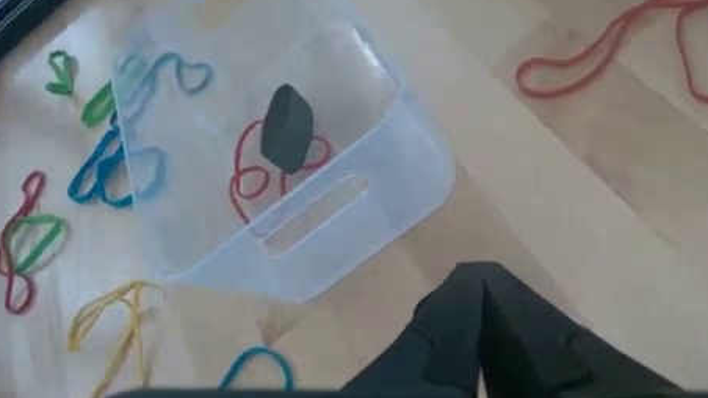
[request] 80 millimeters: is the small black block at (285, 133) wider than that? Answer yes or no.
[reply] no
